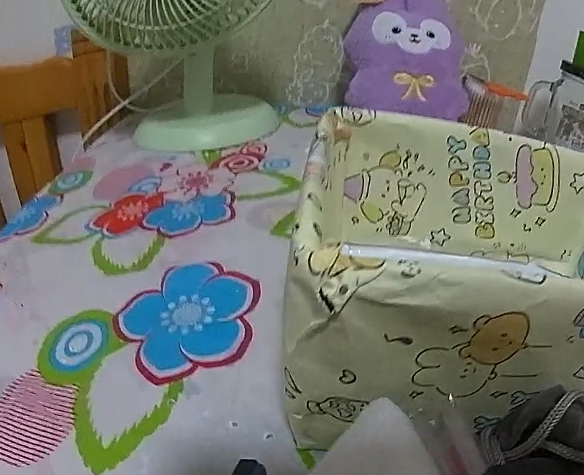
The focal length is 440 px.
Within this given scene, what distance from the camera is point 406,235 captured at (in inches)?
10.56

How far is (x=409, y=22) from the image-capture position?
469mm

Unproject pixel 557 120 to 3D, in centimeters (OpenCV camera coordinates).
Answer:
(30.3, -16.1, 45.3)

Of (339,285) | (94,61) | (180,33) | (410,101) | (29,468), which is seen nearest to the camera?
(339,285)

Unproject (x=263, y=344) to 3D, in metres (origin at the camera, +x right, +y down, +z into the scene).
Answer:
(-0.015, 0.055, 0.225)

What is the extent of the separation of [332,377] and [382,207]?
0.490 feet

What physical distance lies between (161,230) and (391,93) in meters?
0.284

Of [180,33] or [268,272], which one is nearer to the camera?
[268,272]

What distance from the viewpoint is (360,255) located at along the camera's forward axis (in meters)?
0.117

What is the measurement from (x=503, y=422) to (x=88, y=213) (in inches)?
13.65

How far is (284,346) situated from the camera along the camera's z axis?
0.462 ft

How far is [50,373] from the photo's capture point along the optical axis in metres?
0.209

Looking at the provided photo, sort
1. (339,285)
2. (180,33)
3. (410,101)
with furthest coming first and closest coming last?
(410,101) → (180,33) → (339,285)

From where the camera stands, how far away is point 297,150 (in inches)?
18.00

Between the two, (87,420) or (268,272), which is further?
(268,272)

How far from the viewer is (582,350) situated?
11.9cm

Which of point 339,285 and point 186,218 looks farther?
point 186,218

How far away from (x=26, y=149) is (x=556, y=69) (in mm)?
812

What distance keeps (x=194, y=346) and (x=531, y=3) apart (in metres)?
0.601

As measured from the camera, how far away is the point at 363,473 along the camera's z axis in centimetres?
10.8

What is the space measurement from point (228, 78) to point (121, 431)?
1.724 feet

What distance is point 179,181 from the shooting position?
0.396 metres

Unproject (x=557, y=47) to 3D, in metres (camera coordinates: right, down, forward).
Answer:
(0.353, -0.303, 0.515)
